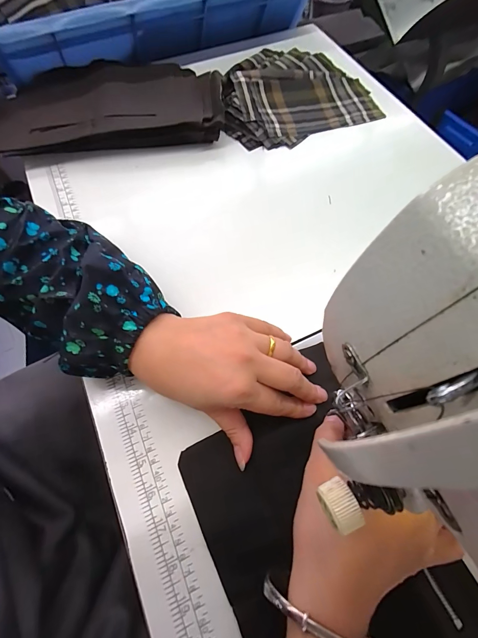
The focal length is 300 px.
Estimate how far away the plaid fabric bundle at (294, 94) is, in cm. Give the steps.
Opposite edges: (222, 129), (362, 84)
Real span ≈ 21.5 cm
Span in pixels = √((362 - 222)² + (129 - 84)²) = 147 px
Distance = focal length × real span / span in pixels = 300 × 21.5 / 147 = 43.9 cm
